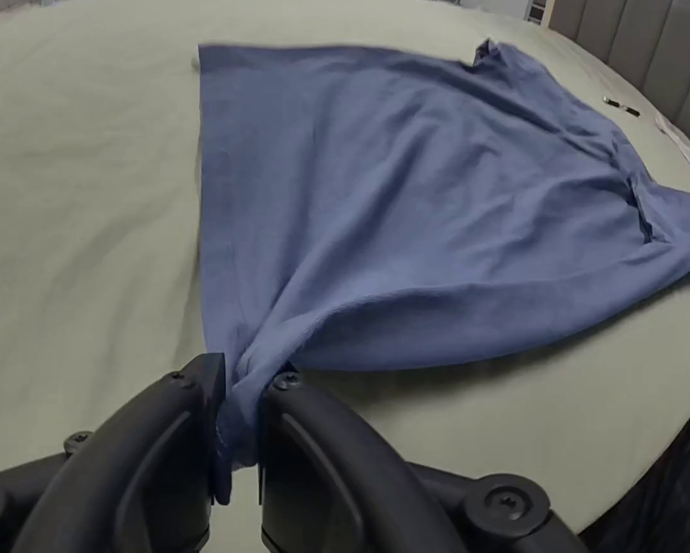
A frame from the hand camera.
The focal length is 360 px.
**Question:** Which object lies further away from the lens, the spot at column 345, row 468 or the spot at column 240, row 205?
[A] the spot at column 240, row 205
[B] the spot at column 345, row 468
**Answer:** A

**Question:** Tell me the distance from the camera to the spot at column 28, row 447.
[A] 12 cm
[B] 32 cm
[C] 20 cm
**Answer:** A

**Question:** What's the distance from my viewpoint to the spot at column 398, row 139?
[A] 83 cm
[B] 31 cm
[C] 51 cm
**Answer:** B

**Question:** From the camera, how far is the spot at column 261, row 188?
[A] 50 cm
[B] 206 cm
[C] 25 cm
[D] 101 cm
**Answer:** C

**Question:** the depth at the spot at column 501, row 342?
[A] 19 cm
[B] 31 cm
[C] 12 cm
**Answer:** A

